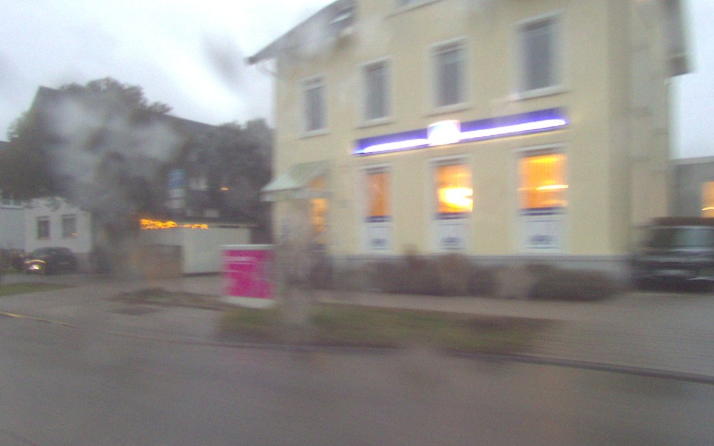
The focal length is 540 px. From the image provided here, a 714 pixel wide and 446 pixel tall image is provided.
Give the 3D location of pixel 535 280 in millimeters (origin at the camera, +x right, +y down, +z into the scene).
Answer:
(4150, 1303, 12720)

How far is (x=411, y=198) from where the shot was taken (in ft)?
57.1

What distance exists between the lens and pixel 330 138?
19452mm

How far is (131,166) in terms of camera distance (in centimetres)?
2247

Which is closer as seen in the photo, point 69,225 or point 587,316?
point 587,316

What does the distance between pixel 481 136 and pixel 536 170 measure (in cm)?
183

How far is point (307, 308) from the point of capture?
34.2 ft

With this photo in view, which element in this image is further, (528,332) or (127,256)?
(127,256)

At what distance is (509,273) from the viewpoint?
13.7 metres

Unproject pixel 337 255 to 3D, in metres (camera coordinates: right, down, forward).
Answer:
(-0.70, 1.15, 19.02)

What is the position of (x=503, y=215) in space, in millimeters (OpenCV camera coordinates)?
(4169, -195, 15610)

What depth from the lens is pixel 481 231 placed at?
1597 cm

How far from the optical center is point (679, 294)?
13.1 meters

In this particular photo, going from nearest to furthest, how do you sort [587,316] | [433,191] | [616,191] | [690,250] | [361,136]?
[587,316] → [690,250] → [616,191] → [433,191] → [361,136]

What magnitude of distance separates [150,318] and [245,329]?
3.21 m

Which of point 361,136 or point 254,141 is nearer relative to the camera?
point 361,136

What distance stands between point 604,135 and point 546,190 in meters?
3.22

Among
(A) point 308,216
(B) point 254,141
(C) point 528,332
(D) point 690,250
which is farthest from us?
(B) point 254,141

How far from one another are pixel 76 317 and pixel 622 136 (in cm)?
1425

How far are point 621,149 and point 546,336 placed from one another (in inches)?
299

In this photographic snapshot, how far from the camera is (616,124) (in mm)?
13995

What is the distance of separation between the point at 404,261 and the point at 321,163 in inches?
234

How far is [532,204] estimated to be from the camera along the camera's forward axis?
610 inches
